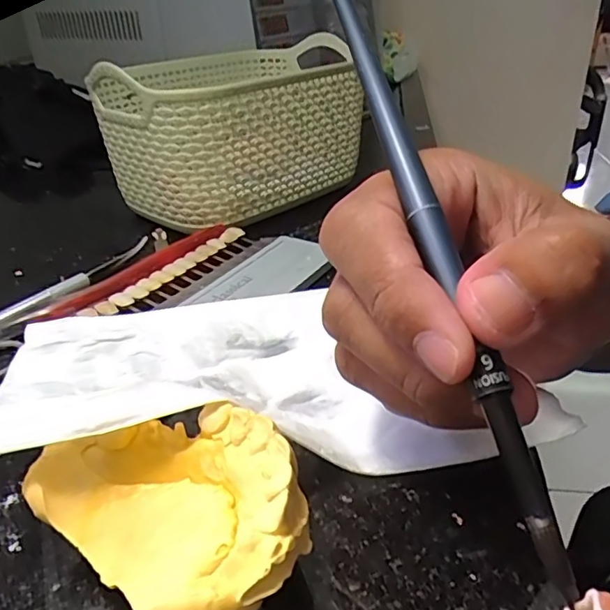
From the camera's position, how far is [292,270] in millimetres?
274

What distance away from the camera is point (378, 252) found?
0.12 metres

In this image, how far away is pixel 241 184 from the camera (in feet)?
1.02

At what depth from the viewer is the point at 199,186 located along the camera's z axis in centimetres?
30.0

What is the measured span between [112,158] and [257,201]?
0.10 meters

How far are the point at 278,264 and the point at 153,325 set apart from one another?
8.1cm

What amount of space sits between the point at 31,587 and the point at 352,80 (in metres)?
0.31

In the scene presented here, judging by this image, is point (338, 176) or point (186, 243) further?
point (338, 176)

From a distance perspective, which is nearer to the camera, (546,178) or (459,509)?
(459,509)

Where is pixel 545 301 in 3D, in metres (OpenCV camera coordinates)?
(0.050, -0.001, 0.114)

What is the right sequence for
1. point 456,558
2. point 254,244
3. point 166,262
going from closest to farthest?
point 456,558
point 166,262
point 254,244

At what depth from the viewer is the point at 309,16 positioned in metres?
0.65

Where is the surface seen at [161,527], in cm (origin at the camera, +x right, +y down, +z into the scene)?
(-3.5, 5.5, 13.6)

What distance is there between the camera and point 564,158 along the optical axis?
115.2cm

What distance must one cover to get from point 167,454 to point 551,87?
45.11 inches

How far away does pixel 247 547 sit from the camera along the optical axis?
0.12 meters

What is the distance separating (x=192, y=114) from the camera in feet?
0.91

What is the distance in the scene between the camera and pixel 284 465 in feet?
0.42

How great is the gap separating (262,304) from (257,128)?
115 millimetres

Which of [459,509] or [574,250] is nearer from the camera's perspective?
[574,250]

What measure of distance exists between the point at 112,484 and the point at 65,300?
0.13 metres

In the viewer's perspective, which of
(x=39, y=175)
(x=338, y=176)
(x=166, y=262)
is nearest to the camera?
(x=166, y=262)

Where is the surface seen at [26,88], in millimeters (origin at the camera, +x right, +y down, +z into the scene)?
(-264, -205, 521)
